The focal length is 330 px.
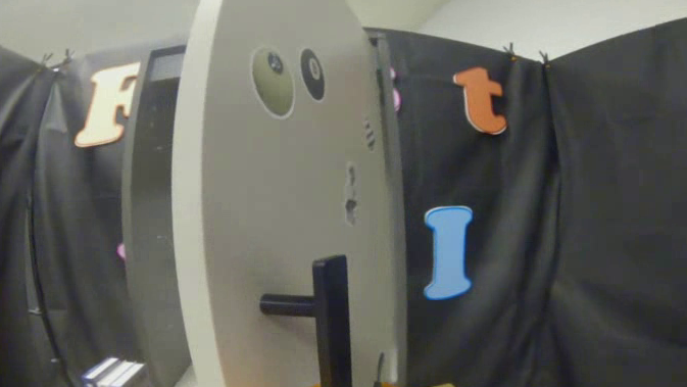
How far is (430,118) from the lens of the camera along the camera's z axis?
0.999 metres

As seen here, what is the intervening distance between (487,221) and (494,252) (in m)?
0.123

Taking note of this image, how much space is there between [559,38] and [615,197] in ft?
2.657

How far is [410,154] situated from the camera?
3.212 ft

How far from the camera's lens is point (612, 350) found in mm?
685

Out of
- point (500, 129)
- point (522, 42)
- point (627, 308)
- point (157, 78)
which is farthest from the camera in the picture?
point (522, 42)

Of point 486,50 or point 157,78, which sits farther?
point 486,50

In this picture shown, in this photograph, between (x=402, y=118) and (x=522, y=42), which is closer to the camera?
(x=402, y=118)

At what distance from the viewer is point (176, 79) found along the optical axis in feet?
1.526

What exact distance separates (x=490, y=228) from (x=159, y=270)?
93.6cm

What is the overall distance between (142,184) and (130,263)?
0.135 meters

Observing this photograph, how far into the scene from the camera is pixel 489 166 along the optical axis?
1.016 meters

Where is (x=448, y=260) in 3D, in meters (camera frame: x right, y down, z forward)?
(0.322, 0.228, 0.965)

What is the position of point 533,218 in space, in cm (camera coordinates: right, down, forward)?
(64.7, 6.9, 101.5)

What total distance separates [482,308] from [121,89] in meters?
1.410

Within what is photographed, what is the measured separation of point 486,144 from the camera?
102.3cm

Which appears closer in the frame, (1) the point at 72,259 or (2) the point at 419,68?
(1) the point at 72,259

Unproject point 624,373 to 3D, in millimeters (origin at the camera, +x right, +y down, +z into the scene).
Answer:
(886, 573, 606)

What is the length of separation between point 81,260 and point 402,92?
1.132 meters

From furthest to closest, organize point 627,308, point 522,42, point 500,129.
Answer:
point 522,42, point 500,129, point 627,308

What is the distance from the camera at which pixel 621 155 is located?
79.2cm

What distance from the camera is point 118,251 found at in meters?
0.784

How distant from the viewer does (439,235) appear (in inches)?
38.14
